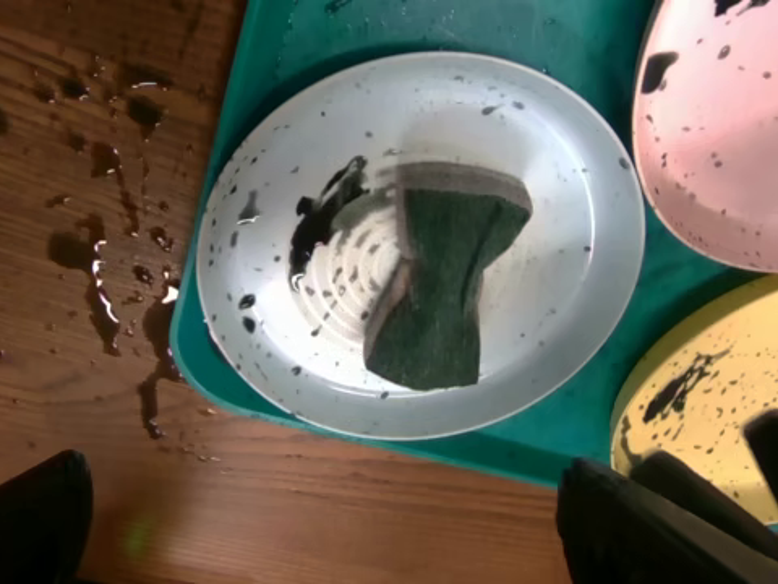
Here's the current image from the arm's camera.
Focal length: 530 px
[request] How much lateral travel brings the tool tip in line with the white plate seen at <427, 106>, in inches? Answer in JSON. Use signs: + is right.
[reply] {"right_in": 1.6}
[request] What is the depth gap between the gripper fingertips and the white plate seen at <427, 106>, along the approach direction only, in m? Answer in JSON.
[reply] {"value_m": 0.143}
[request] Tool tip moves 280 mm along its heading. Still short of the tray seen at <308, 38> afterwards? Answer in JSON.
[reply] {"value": false}
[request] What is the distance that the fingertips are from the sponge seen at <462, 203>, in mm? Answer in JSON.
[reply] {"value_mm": 129}
